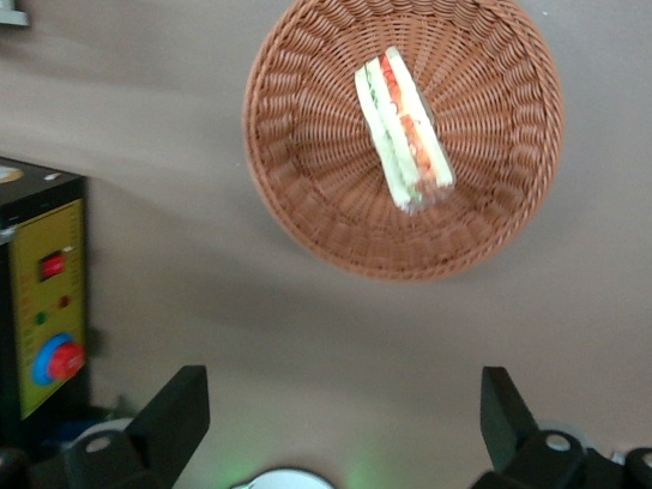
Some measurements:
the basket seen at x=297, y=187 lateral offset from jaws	0.07 metres to the left
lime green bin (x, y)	not found
